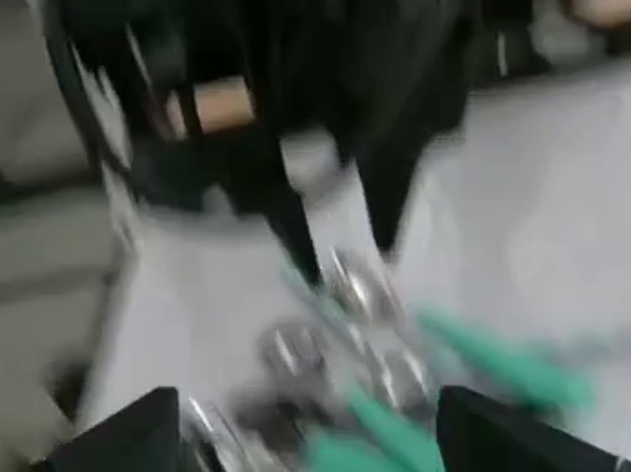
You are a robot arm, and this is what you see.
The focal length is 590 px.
**Question:** Which direction and how far sideways to align the fingertips with the teal handle located at (557, 387)? Use a full sentence.
**Answer:** Taken left-right from the claw, the teal handle located at (557, 387) is located 13.7 cm to the right.

**Question:** Along the approach vector, what's the offset from the TCP to the teal handle located at (557, 387)? Use a full sentence.
**Answer:** The fingertips would come level with the teal handle located at (557, 387) after a forward move of 15.4 cm.

